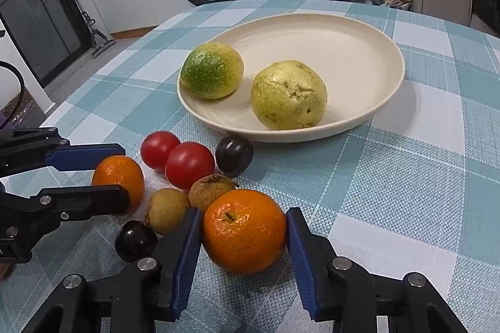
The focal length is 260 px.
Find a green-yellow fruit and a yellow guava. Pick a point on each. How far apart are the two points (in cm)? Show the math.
Green-yellow fruit: pixel (212, 70), depth ≈ 19.3 cm
Yellow guava: pixel (288, 96), depth ≈ 14.2 cm
Gap across the image ≈ 5.9 cm
Depth gap = 19.3 - 14.2 = 5.1 cm
Distance = √(gap across the image² + depth gap²) = √(5.9² + 5.1²) = 7.8 cm
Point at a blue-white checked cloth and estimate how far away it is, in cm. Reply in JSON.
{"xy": [462, 177], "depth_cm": 12.0}
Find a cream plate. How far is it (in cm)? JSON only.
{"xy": [357, 39], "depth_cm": 22.3}
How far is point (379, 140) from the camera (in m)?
0.156
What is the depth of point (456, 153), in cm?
13.2
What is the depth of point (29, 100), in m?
1.123
